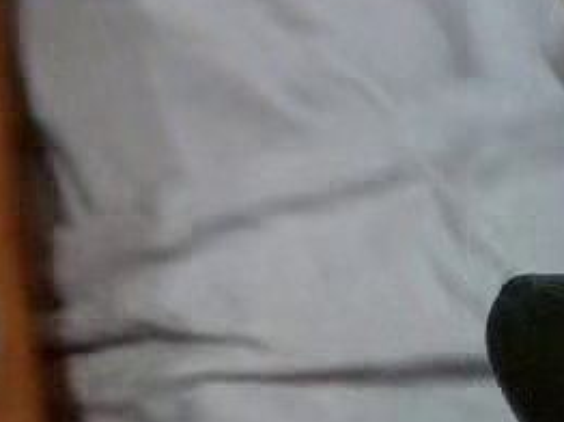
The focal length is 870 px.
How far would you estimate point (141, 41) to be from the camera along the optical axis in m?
0.28

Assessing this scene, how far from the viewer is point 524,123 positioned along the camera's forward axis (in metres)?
0.19

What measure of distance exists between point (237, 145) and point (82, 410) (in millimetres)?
82

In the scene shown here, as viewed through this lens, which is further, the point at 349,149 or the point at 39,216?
the point at 39,216

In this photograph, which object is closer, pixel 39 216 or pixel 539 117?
pixel 539 117

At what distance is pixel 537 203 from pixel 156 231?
8.8 centimetres

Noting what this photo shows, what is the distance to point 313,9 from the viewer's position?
258 millimetres

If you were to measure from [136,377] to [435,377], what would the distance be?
71 mm

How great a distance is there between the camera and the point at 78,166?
0.26 m

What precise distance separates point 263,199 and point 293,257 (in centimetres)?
2.0

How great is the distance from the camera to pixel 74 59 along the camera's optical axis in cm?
28.4

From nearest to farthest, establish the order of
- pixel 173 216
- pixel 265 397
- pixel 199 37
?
pixel 265 397
pixel 173 216
pixel 199 37

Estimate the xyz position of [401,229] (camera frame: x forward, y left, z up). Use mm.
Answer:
(179, -24, -4)

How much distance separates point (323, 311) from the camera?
174mm

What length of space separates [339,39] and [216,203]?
0.233ft

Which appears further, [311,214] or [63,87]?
[63,87]

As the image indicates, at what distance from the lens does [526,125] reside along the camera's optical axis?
0.629 feet

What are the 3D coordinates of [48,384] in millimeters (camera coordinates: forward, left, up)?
(202, 56, -42)

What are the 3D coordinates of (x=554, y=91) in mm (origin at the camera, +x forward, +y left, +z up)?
(197, -59, 26)

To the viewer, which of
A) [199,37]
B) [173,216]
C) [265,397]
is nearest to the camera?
[265,397]

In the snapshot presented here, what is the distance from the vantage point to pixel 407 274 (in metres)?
0.17

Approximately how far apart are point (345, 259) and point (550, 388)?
8.5 centimetres

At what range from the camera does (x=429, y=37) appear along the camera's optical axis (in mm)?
234
